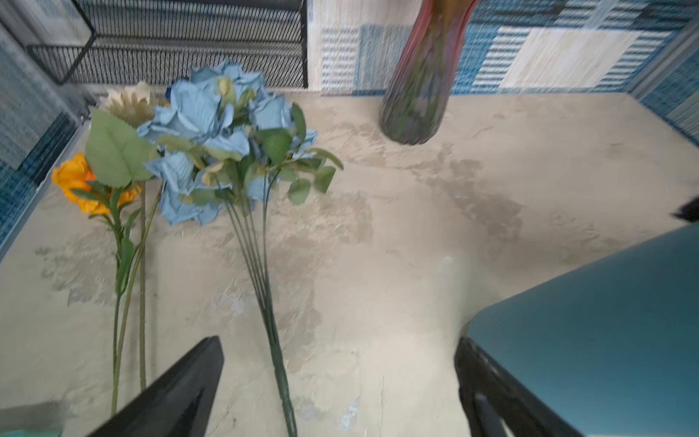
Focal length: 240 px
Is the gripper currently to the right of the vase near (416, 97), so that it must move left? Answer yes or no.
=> no
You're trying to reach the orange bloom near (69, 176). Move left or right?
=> That's left.
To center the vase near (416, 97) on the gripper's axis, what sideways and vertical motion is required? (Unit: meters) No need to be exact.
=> The gripper should go 0.12 m right and 0.07 m up.
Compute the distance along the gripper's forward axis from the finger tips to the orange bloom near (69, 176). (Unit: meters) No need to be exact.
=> Still 0.21 m.
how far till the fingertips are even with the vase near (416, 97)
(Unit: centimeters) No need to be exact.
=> Around 33 cm forward.
